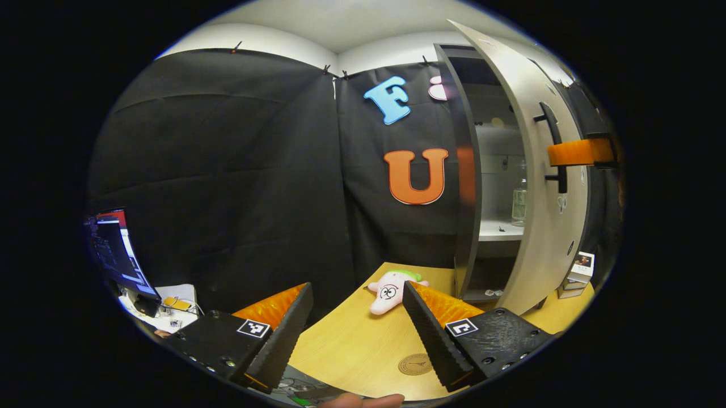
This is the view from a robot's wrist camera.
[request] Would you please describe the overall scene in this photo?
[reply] A two-jawed gripper reaches over a wooden table where a soft toy is lying, next to a cabinet with its door open. Black fabric covers the walls behind, with large decorative letters fixed to it. A lit screen is visible at the left edge.
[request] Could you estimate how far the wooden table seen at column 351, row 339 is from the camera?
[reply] 389 millimeters
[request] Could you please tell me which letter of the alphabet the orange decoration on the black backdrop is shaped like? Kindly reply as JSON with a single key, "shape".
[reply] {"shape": "letter U"}
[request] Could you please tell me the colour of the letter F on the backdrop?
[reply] Light blue
